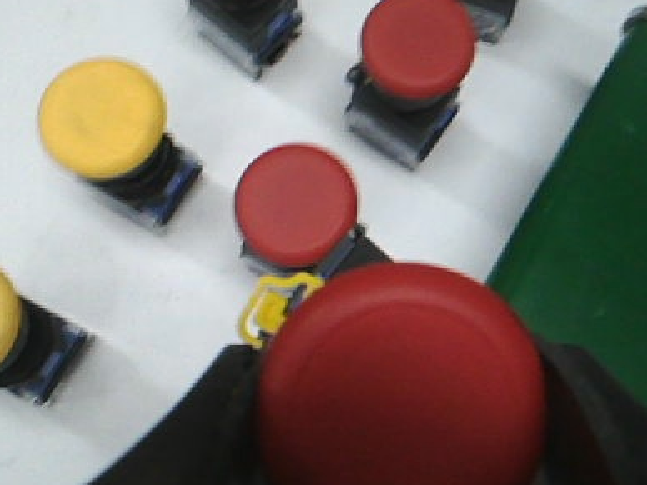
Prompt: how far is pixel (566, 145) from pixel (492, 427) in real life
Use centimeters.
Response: About 18.5 centimeters.

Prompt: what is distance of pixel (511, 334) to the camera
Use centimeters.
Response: About 10.6 centimeters.

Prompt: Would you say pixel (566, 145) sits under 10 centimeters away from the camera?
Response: No.

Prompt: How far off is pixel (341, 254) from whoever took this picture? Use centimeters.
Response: About 28.2 centimeters.

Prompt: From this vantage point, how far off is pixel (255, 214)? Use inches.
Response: About 9.9 inches.

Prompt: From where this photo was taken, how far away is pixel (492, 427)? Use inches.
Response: About 4.1 inches.

